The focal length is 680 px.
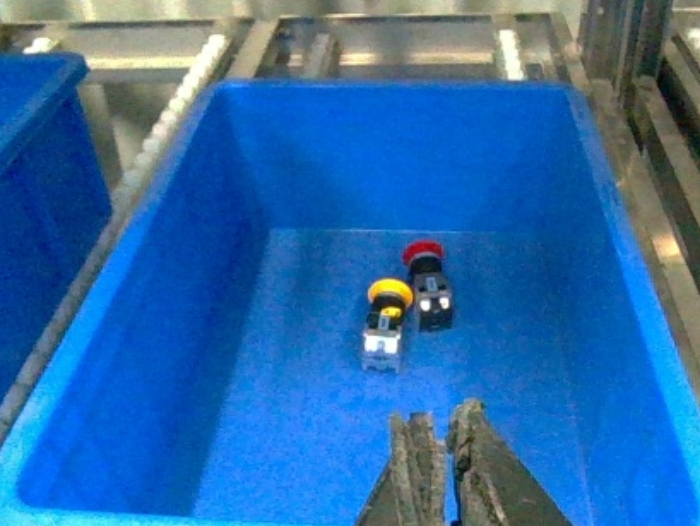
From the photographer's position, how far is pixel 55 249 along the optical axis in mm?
610

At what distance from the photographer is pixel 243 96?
64.9 centimetres

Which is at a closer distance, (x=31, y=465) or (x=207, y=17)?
(x=31, y=465)

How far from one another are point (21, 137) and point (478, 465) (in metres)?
0.532

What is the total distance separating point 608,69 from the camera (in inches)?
37.19

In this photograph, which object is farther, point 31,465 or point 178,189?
point 178,189

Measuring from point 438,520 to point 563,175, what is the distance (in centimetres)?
56.3

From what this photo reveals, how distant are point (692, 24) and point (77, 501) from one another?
1122 millimetres

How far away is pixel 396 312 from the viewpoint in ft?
1.880

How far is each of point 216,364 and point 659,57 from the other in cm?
74.9

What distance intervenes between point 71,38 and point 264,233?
2.226 feet

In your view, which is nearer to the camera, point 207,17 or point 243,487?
point 243,487

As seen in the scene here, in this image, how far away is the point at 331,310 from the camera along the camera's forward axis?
626 mm

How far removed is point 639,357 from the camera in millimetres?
356

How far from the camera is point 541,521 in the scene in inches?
2.86

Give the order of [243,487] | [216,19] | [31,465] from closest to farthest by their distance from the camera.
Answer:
[31,465] < [243,487] < [216,19]

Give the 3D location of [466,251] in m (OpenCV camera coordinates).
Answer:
(0.117, -0.012, 0.676)

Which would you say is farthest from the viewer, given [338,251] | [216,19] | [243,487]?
[216,19]

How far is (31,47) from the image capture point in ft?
3.772

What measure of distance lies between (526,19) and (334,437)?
0.871 m

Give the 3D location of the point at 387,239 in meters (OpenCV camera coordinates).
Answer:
(0.039, -0.024, 0.700)

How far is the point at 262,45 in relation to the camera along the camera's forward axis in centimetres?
106.3

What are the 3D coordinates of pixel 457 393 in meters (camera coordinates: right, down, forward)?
(0.086, 0.104, 0.536)
